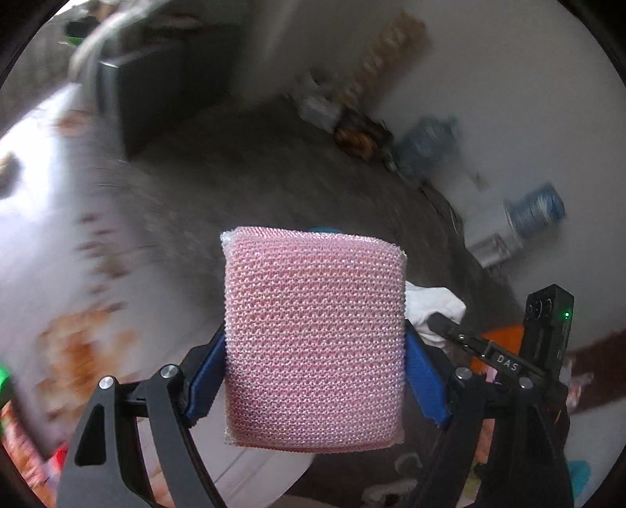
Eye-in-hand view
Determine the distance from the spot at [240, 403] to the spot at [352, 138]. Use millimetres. 1178 mm
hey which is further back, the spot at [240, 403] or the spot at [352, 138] The spot at [352, 138]
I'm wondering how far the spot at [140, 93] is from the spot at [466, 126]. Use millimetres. 1571 mm
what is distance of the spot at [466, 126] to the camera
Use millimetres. 1019 mm
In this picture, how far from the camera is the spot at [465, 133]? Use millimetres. 1052 mm
